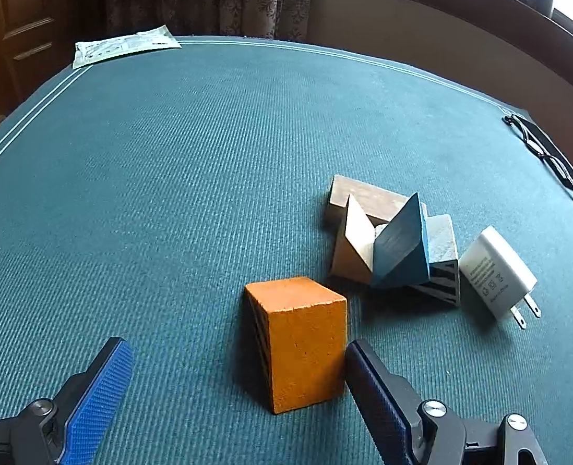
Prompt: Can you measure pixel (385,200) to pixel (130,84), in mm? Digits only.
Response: 263

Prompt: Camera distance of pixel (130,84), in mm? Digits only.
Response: 270

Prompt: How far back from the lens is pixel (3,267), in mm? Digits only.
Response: 120

